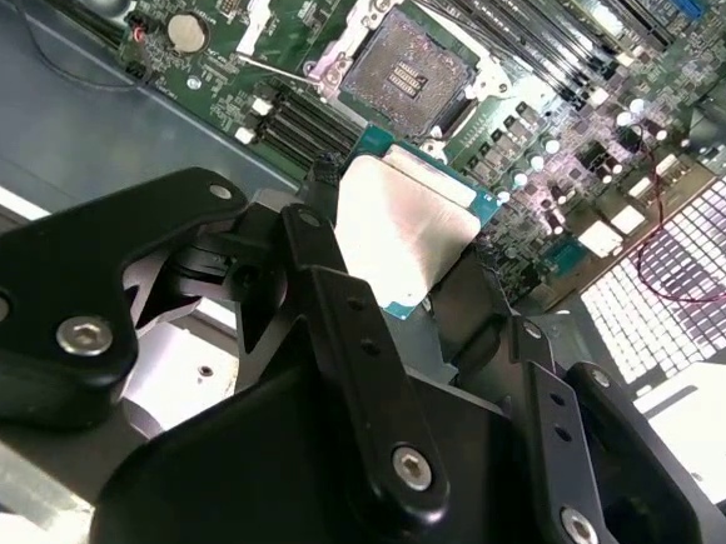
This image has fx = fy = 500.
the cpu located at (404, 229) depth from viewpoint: 14.4 cm.
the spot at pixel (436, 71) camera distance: 27.5 cm.
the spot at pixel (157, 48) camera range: 27.5 cm.
